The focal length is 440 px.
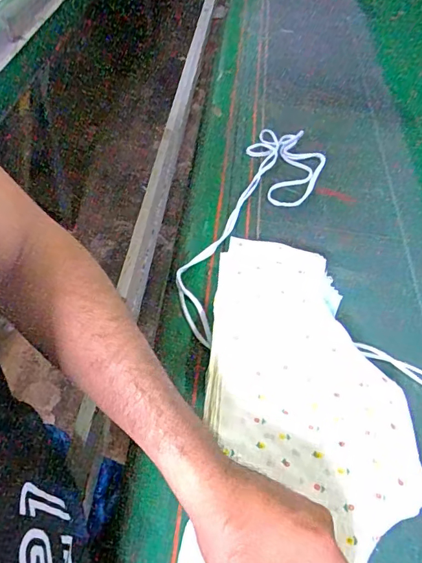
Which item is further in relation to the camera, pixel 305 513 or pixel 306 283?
pixel 306 283

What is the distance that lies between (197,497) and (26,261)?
0.205m

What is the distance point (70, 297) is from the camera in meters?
0.335

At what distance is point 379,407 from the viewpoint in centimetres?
46.0

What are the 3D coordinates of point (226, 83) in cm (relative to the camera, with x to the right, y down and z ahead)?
(3.5, -48.8, 110.6)

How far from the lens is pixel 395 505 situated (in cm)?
41.0

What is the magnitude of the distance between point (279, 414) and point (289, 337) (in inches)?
3.65

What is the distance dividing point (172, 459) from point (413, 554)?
10.90 inches

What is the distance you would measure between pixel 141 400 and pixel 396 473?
10.05 inches

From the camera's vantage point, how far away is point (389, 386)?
480mm

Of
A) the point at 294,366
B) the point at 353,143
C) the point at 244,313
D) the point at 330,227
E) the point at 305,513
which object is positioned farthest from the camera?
the point at 353,143

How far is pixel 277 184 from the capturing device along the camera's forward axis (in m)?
0.765

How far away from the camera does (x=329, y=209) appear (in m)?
0.755

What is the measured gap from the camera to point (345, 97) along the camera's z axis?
86.4 cm

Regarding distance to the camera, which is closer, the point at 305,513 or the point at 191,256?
the point at 305,513

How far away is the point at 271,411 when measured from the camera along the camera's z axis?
0.448m

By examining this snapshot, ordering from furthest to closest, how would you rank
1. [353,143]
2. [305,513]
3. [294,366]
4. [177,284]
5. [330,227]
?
1. [353,143]
2. [330,227]
3. [177,284]
4. [294,366]
5. [305,513]

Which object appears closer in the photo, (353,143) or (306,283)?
(306,283)

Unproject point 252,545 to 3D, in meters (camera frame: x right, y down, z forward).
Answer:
(0.026, 0.167, 0.284)

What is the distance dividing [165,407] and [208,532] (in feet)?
0.283

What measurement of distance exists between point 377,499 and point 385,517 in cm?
1.6

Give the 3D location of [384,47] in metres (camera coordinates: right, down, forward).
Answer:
(0.276, -0.374, 0.742)

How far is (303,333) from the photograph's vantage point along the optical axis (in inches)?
20.17
